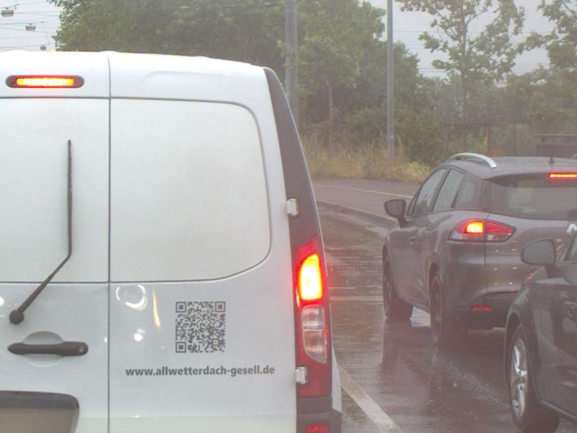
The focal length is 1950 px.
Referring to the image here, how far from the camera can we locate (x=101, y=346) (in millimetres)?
5745

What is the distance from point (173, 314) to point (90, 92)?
0.70 m

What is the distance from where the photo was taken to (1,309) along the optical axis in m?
5.74

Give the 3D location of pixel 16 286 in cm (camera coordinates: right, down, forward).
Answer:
(-81, 21, 575)

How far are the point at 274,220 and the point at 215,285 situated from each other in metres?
0.26

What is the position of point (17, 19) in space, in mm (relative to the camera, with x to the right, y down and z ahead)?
(-799, -578, 5728)

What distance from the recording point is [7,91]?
5800 millimetres

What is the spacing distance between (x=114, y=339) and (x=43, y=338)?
0.69 feet

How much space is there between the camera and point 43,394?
18.8ft

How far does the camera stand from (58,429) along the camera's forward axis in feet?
18.9

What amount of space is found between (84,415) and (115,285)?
15.4 inches

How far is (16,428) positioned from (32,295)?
39 cm

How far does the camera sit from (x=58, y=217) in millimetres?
5729

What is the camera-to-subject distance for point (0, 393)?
5.71 m

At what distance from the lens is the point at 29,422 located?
5.74m

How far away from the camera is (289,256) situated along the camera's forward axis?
5.85 m

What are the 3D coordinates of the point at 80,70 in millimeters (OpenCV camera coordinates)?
(-625, -435, 5845)

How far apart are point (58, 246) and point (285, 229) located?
26.8 inches
